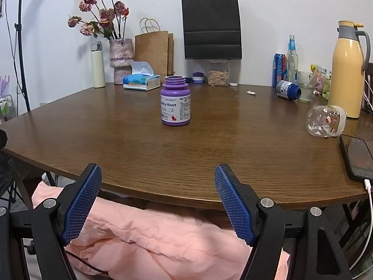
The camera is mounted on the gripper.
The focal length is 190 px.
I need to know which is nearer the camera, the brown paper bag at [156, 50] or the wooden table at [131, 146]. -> The wooden table.
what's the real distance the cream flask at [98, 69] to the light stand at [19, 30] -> Straight line: 574mm.
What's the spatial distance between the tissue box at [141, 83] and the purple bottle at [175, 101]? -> Approximately 399mm.
